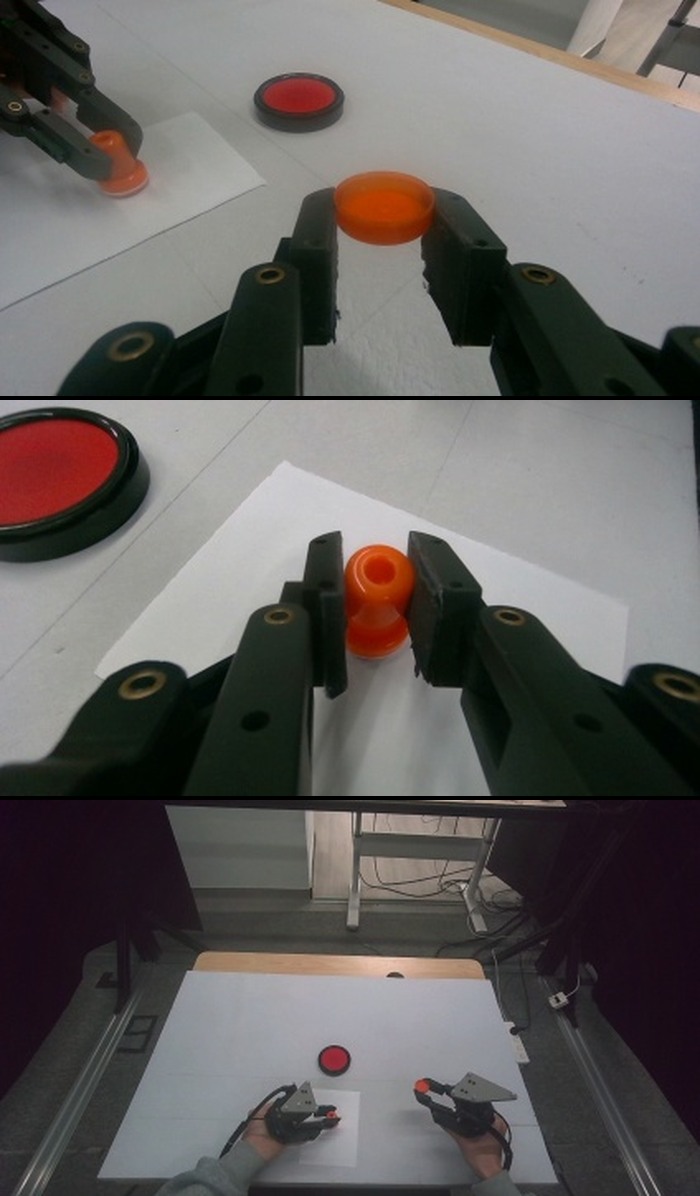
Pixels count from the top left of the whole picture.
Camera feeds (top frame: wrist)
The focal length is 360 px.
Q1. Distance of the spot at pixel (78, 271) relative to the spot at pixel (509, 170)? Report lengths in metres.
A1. Straight line: 0.254 metres.

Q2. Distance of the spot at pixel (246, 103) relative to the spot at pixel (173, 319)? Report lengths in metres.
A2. Straight line: 0.184 metres.

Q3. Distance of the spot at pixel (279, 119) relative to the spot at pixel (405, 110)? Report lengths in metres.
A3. Straight line: 0.101 metres.

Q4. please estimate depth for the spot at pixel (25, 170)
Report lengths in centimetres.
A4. Its depth is about 22.2 centimetres.

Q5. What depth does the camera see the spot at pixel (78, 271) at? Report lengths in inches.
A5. Maybe 6.8 inches.

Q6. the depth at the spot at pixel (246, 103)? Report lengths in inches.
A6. I'd say 11.3 inches.

